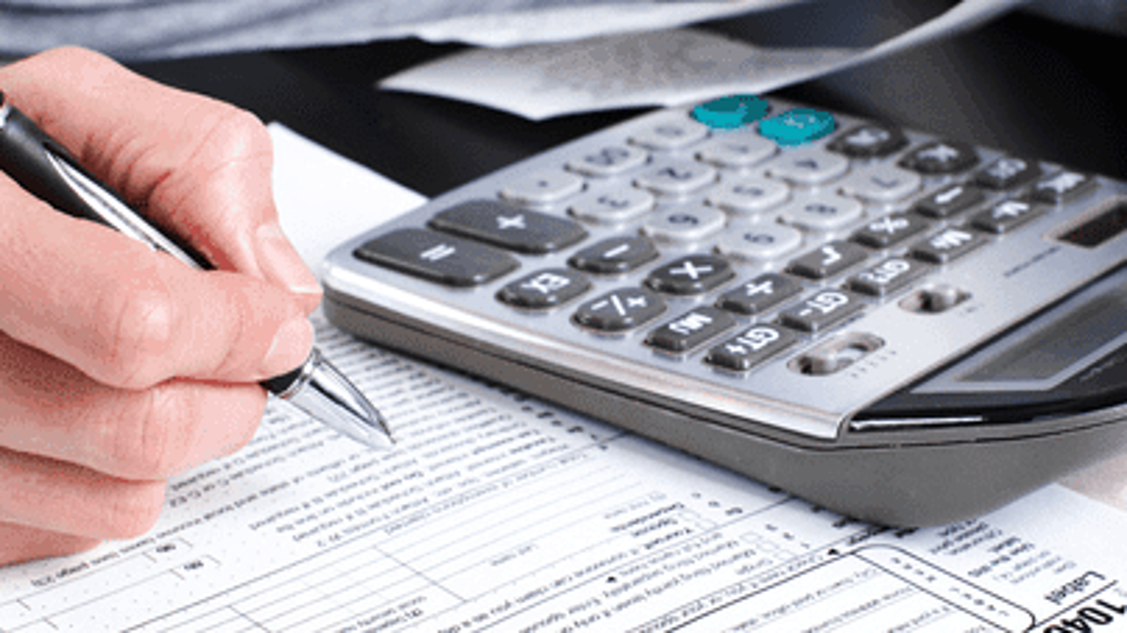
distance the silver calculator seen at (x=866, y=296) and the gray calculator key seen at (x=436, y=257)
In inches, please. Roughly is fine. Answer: Roughly 3 in
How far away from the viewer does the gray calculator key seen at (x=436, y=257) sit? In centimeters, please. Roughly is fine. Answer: Roughly 46 cm
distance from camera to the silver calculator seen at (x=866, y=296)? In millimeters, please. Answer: Roughly 443 mm
